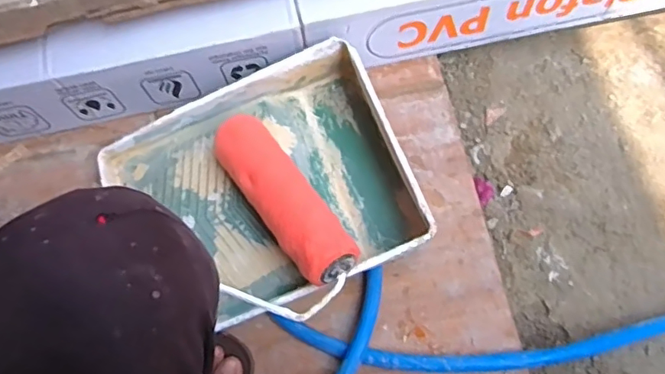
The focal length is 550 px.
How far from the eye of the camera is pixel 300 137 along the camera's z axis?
0.691 m

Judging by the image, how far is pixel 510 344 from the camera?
61.7 cm

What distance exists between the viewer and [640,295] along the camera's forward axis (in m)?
0.673

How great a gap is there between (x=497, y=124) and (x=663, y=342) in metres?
0.335

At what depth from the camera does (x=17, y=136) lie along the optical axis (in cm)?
73.3

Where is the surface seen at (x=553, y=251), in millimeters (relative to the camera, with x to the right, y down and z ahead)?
(277, 81, 690)

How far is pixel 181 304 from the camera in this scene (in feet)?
0.794

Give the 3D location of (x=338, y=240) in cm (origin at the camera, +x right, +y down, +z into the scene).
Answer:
(0.6, 5.2, 53.6)

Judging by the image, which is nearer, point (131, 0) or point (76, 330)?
point (76, 330)

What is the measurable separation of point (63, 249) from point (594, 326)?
612 mm

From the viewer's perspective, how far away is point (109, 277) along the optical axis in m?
0.224

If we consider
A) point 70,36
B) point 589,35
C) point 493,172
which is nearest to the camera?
point 70,36

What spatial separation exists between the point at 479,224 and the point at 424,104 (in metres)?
0.177

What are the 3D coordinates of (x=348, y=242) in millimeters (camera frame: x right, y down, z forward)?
(16, 54, 540)

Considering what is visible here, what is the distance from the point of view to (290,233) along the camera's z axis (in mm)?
552

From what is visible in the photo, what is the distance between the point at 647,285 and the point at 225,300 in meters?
0.514

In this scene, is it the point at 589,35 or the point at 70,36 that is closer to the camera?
the point at 70,36

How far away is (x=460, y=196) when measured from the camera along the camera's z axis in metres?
0.680

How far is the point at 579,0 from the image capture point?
2.318ft

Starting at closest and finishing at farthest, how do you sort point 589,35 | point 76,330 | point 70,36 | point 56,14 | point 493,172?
point 76,330
point 56,14
point 70,36
point 493,172
point 589,35

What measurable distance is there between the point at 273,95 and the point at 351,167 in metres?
0.139

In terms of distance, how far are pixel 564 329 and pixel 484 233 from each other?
0.148 meters
